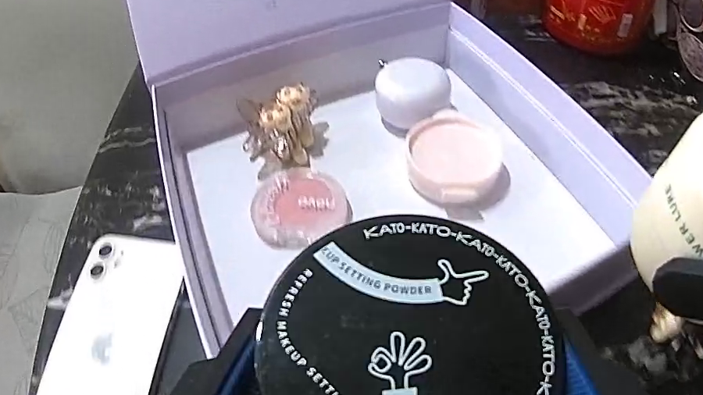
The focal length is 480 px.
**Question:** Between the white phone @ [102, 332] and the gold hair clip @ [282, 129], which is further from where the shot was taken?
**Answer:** Measured from the camera, the farther of the gold hair clip @ [282, 129] and the white phone @ [102, 332] is the gold hair clip.

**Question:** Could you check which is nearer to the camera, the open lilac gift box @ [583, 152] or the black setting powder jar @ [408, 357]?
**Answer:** Between the open lilac gift box @ [583, 152] and the black setting powder jar @ [408, 357], the one that comes first in depth is the black setting powder jar.

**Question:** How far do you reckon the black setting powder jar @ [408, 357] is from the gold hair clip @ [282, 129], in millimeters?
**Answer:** The real-world distance between the black setting powder jar @ [408, 357] and the gold hair clip @ [282, 129] is approximately 205 millimeters.

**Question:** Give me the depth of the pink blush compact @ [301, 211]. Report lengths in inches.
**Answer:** In this image, the depth of the pink blush compact @ [301, 211] is roughly 10.3 inches.

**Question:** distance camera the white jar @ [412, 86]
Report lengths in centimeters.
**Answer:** Relative to the camera, the white jar @ [412, 86] sits at a depth of 29.8 centimeters.

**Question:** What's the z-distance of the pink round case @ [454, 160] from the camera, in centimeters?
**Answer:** The pink round case @ [454, 160] has a depth from the camera of 27.6 centimeters.

